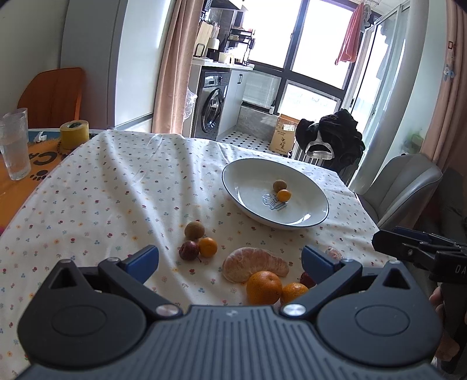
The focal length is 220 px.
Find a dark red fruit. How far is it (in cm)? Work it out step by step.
Location: (189, 250)
Opposite edges: (178, 251), (198, 251)
Size in the image = 198 - 178 = 20 px
Actual size ≈ 2.5 cm
Distance from the camera = focal length × actual size / size in the image = 220 × 2.5 / 20 = 27.5 cm
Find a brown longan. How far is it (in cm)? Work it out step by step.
Location: (194, 229)
Opposite edges: (184, 231), (204, 231)
Size in the image = 204 - 184 = 20 px
Actual size ≈ 2.8 cm
Distance from the camera = focal length × actual size / size in the image = 220 × 2.8 / 20 = 30.8 cm
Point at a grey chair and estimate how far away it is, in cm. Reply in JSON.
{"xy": [400, 187], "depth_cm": 93.7}
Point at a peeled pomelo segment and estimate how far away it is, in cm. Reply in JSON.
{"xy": [254, 264], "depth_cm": 26.9}
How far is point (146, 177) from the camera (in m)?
0.392
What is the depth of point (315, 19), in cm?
190.3
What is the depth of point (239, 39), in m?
2.291
